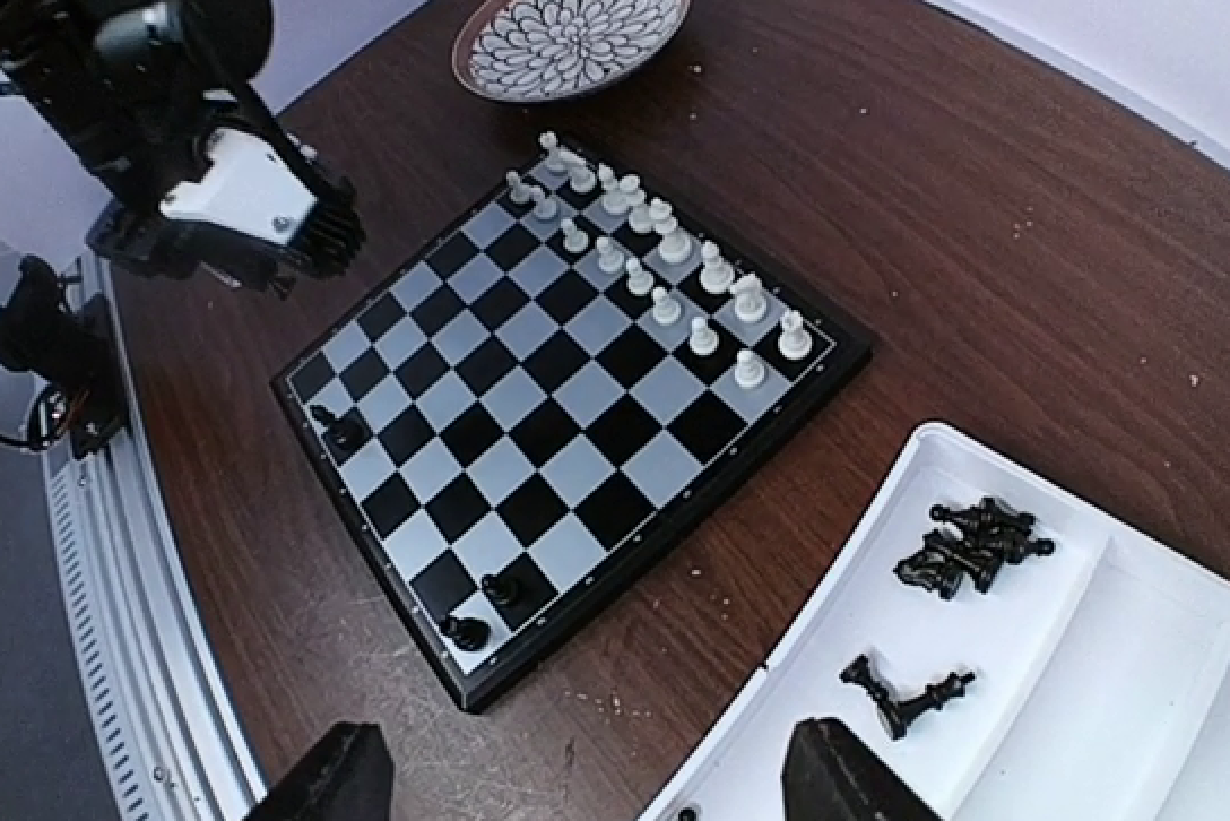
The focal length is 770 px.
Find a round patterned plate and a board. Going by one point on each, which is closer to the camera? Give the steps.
Round patterned plate: pixel (579, 21), depth ≈ 62.9 cm
Board: pixel (555, 439), depth ≈ 41.6 cm
Depths: 41.6 < 62.9
Closer: board
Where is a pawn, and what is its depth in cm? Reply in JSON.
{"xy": [665, 310], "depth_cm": 43.0}
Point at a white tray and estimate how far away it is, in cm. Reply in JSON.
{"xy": [1109, 763], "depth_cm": 24.8}
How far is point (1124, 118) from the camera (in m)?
0.411
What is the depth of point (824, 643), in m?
0.326
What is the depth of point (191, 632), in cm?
44.7
